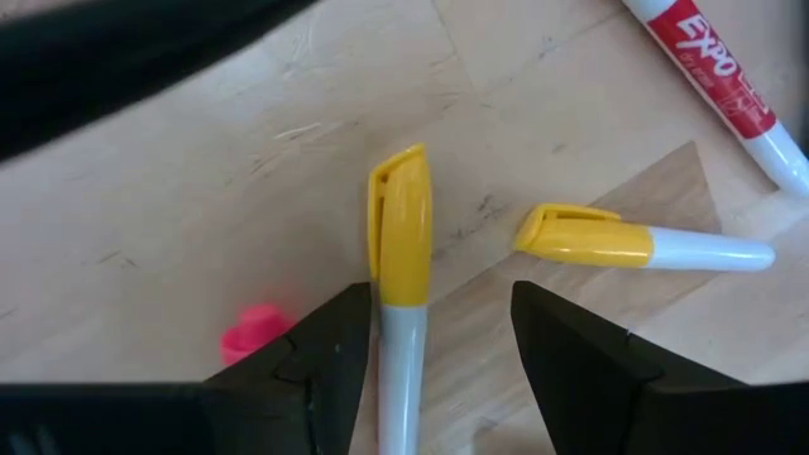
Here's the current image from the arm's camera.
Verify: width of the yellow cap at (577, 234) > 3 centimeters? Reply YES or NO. NO
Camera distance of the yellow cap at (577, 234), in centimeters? 11
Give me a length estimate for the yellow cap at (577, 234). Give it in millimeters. 36
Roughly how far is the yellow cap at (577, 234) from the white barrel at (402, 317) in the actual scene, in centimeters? 5
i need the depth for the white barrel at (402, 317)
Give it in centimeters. 10
